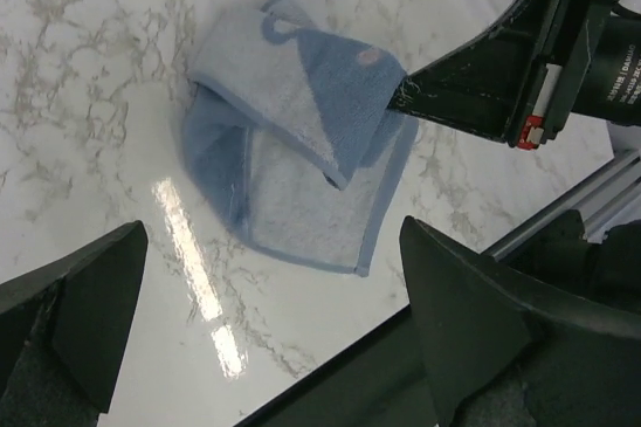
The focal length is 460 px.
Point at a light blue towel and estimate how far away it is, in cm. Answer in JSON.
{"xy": [296, 149], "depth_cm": 29.5}
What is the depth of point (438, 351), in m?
0.114
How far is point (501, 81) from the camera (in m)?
0.266
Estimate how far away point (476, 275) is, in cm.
9.5
